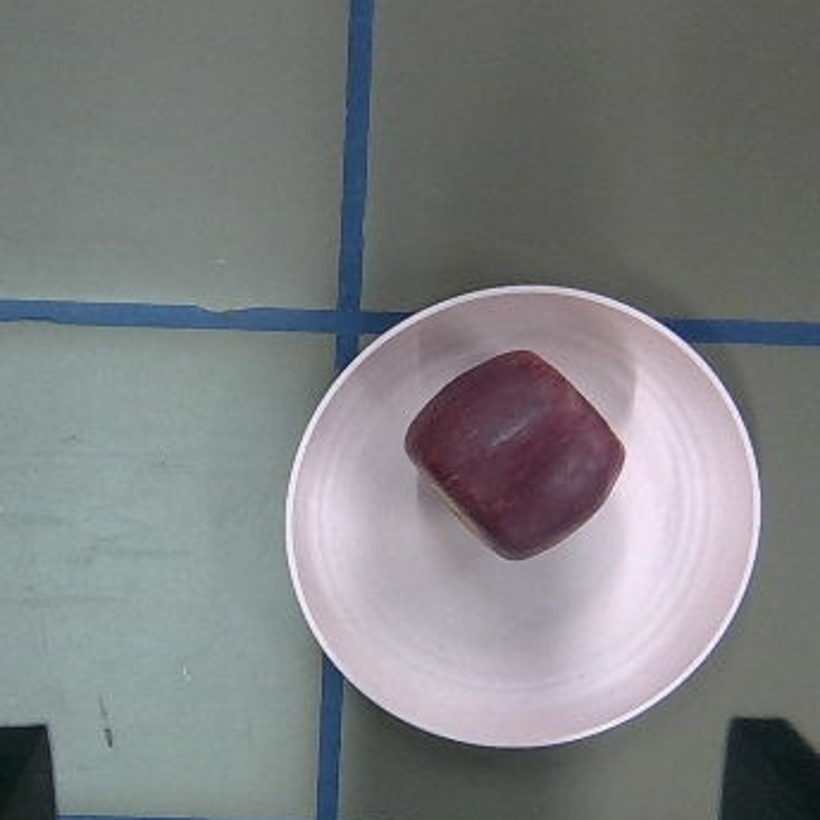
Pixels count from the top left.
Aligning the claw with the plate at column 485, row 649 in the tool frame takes 6 cm to the right and 11 cm down.
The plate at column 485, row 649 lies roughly 35 cm from the fingertips.
